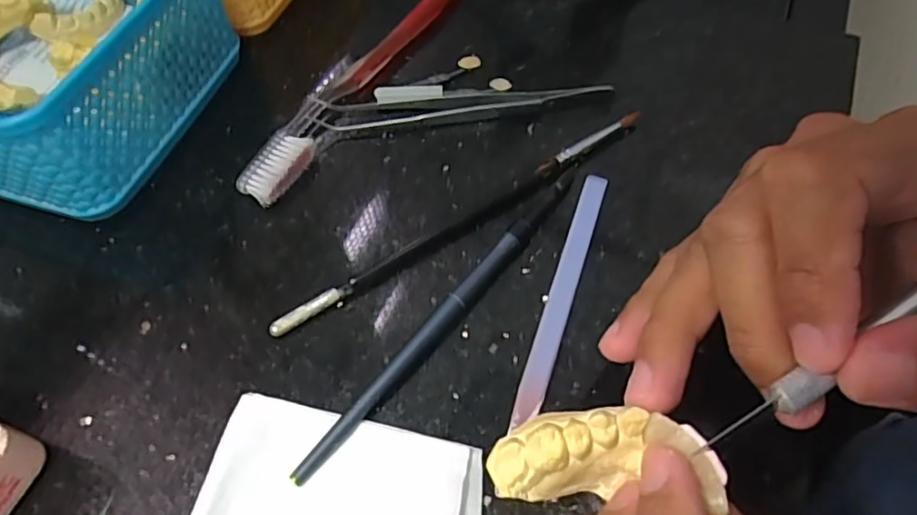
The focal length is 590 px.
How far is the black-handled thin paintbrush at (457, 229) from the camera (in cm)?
25.4
